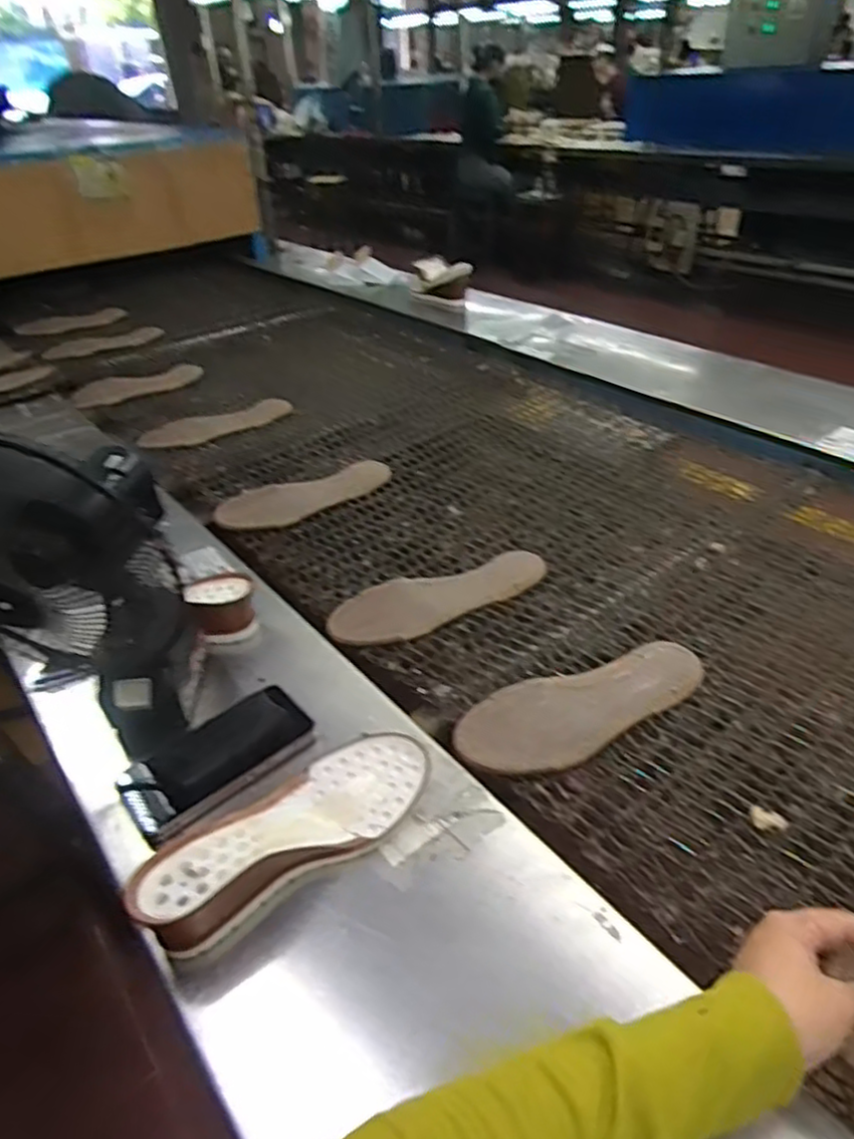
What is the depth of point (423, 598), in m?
0.80
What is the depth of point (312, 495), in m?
1.02
